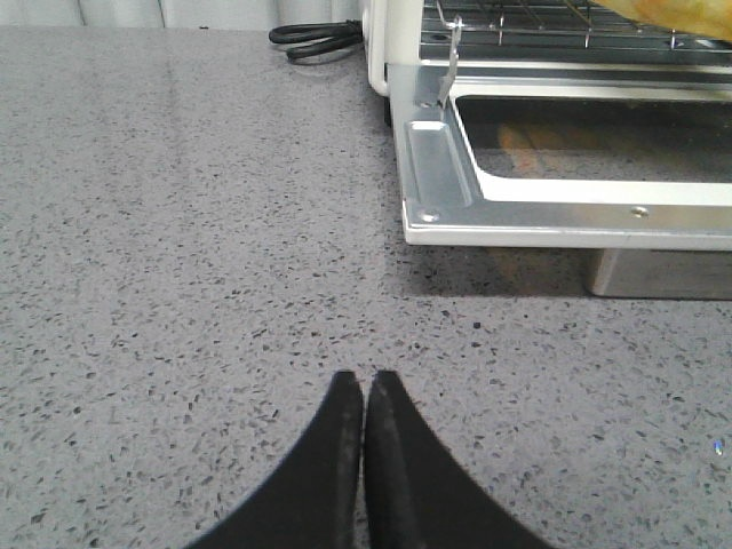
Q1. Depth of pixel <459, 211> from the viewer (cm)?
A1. 20.5 cm

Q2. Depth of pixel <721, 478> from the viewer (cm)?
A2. 15.1 cm

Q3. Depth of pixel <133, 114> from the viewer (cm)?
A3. 37.1 cm

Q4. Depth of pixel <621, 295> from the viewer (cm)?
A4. 21.0 cm

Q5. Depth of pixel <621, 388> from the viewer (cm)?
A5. 17.7 cm

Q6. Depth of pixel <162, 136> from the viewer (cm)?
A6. 34.1 cm

